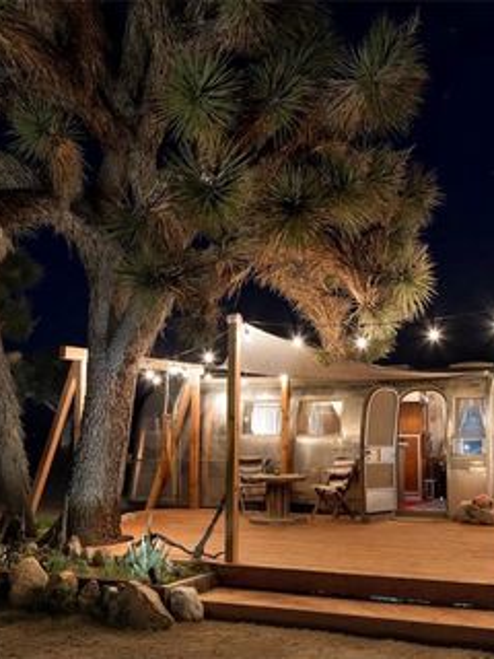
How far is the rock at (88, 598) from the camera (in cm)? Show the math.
Opposite edges: (91, 578), (86, 613)
Actual size ≈ 29.0 cm
Size in pixels = √((91 - 86)² + (613 - 578)²) = 35 px
Focal length ≈ 800 px
Distance = focal length · actual size / size in pixels = 800 · 29.0 / 35 = 662.9 cm
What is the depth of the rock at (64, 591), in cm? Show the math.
Opposite edges: (63, 570), (63, 613)
Actual size ≈ 36.3 cm
Size in pixels = 613 - 570 = 43 px
Distance = focal length · actual size / size in pixels = 800 · 36.3 / 43 = 675.3 cm
